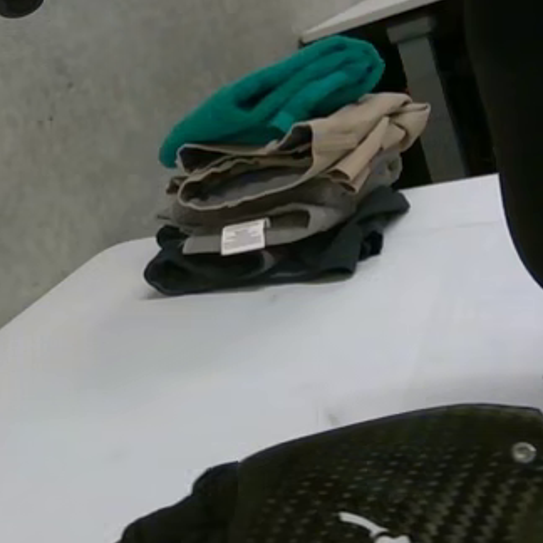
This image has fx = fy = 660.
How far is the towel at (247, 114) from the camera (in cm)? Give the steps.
True span: about 24.4 cm
Opposite edges: (160, 158), (376, 52)
Span in the image = sqrt((376 - 160)^2 + (158 - 52)^2) = 241 px
Distance from the camera = focal length * true span / span in the image = 660 * 24.4 / 241 = 66.8 cm
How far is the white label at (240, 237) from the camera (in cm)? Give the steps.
True span: about 4.3 cm
Opposite edges: (221, 241), (264, 234)
Span in the image = sqrt((264 - 221)^2 + (241 - 234)^2) = 44 px
Distance from the camera = focal length * true span / span in the image = 660 * 4.3 / 44 = 64.5 cm
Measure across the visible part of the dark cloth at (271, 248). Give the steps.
True span: about 24.6 cm
Opposite edges: (145, 271), (383, 229)
Span in the image = sqrt((383 - 145)^2 + (271 - 229)^2) = 242 px
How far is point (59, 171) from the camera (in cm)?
95.1
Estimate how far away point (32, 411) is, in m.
0.57
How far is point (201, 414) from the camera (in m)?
0.47
